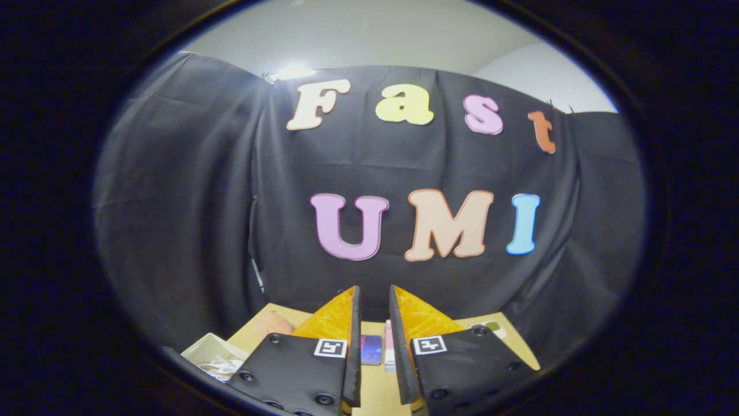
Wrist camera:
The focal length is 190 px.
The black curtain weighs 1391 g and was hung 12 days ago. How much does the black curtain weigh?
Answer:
1391 g
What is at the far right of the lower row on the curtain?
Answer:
A blue letter I
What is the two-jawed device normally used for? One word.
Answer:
Gripping
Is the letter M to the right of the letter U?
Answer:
Yes, it is.
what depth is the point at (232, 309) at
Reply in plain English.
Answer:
From the lens, the point at (232, 309) is about 0.560 m away.
